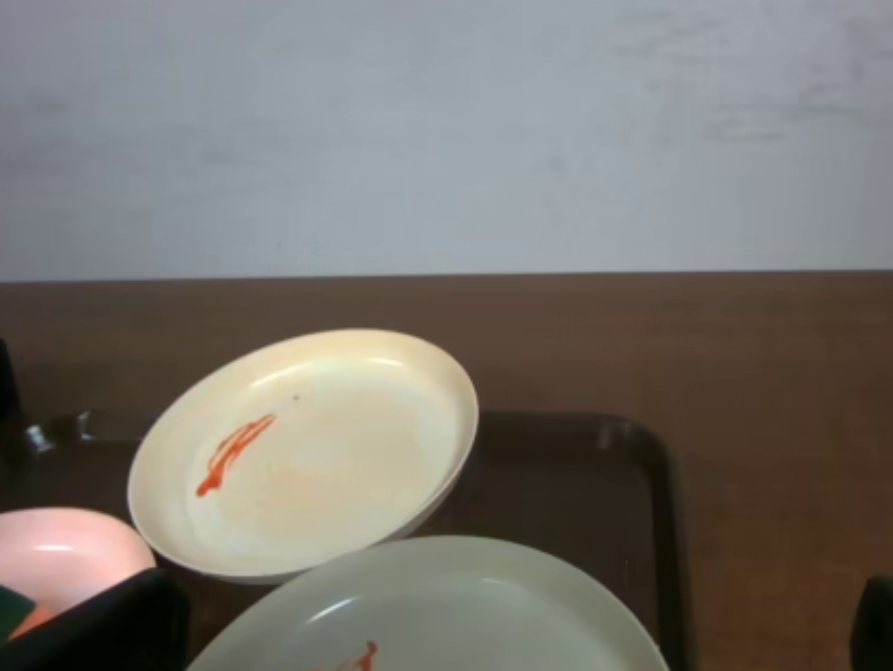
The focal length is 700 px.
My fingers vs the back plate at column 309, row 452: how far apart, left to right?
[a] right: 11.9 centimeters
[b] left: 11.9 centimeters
[b] left: 11.9 centimeters
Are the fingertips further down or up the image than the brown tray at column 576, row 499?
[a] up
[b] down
[b] down
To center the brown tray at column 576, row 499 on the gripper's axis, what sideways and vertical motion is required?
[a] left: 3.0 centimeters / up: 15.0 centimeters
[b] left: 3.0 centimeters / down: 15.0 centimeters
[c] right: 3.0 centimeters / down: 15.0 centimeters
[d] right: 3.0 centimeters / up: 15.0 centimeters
[c] right: 3.0 centimeters / down: 15.0 centimeters
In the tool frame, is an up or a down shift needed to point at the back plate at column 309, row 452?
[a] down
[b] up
[a] down
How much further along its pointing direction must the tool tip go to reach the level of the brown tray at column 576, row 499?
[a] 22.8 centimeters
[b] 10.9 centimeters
[a] 22.8 centimeters
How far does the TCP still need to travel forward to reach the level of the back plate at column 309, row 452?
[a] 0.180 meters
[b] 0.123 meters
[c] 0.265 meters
[c] 0.265 meters
